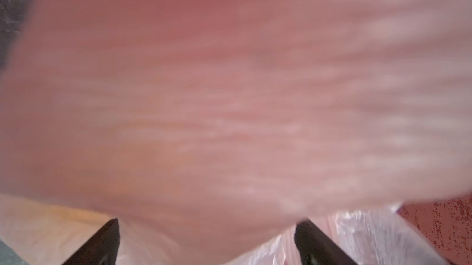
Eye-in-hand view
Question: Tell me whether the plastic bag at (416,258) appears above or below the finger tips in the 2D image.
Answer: Below.

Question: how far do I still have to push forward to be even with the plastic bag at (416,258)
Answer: Approx. 1.2 inches.

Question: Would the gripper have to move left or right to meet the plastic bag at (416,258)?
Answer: Right.

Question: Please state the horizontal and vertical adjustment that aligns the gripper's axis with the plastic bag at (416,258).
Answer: 6.8 inches to the right and 3.2 inches down.

